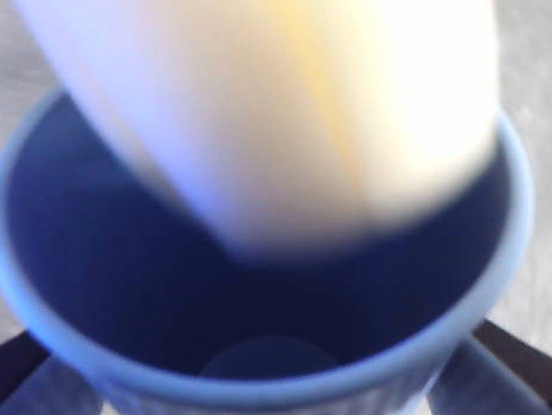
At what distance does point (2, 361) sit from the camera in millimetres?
80

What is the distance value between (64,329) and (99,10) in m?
0.08

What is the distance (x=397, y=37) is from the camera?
13.5cm

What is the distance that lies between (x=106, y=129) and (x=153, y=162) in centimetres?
1.4

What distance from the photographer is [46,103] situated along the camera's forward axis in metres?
0.09

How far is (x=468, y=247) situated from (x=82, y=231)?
6.7 centimetres

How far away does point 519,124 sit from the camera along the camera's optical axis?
441 millimetres

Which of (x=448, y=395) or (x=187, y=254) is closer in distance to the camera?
(x=448, y=395)

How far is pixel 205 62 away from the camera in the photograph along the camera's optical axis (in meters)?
0.11

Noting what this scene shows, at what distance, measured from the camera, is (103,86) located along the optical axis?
9.7cm

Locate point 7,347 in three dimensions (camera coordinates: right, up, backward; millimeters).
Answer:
(-42, -22, -84)

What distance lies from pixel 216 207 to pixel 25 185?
5.3 centimetres

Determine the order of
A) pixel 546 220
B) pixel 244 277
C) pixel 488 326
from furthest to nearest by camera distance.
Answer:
pixel 546 220, pixel 244 277, pixel 488 326

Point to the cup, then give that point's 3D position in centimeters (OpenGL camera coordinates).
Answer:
(258, 344), at (-0.5, -4.1, -16.3)

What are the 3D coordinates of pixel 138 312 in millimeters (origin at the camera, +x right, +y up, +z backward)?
(-31, -24, -121)

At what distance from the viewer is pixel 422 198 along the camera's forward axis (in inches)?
4.11

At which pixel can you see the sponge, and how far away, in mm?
(270, 60), 113 mm

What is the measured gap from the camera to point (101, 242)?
103mm

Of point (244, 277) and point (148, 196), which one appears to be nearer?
point (148, 196)
